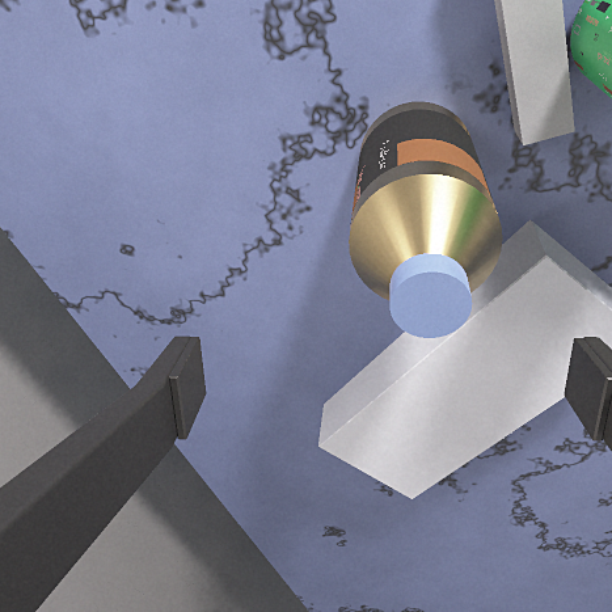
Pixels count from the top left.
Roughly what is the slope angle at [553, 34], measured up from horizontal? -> 0 degrees.
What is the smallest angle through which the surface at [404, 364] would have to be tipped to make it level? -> 89 degrees.
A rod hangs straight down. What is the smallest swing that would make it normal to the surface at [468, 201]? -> 56 degrees.
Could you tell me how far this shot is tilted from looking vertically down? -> 37 degrees.
